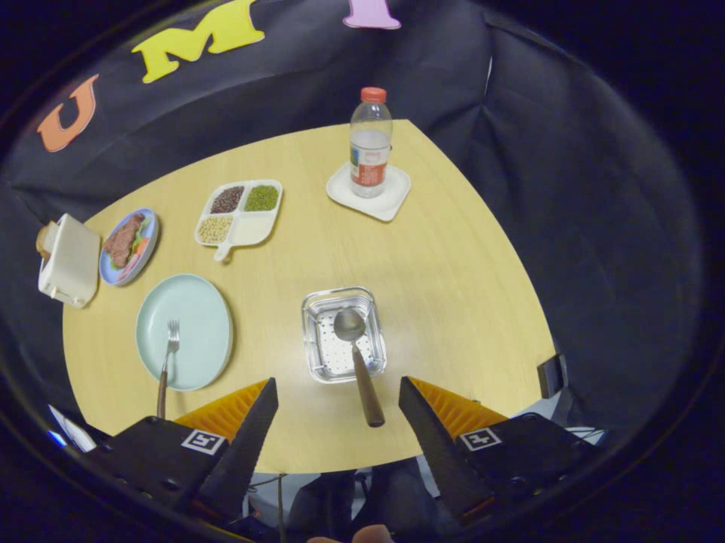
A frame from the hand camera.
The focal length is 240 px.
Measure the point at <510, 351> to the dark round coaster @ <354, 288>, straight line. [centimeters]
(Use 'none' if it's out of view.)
none
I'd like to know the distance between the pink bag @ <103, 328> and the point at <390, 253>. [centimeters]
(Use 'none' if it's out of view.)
none
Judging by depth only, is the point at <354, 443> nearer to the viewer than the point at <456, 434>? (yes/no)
No.
